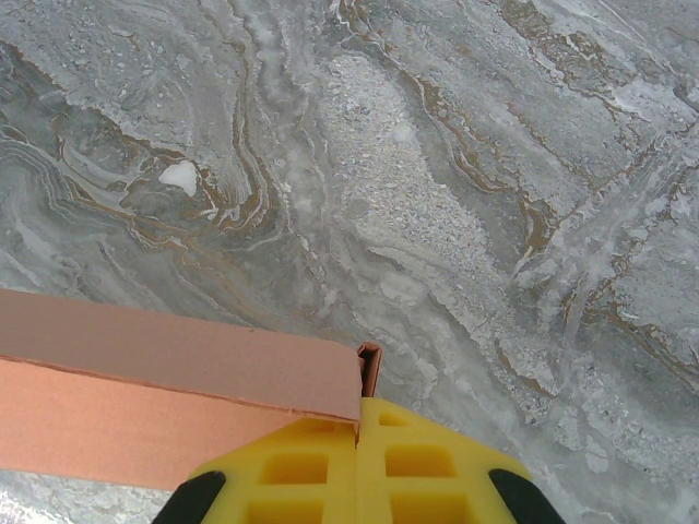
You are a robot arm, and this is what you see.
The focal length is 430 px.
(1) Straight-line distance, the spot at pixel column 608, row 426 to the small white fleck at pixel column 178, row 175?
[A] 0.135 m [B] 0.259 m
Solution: [B]
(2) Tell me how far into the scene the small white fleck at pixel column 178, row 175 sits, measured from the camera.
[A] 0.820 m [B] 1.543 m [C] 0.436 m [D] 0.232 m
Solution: [D]
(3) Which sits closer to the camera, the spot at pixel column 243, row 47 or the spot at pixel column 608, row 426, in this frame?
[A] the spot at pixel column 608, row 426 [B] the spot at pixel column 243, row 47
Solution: [A]
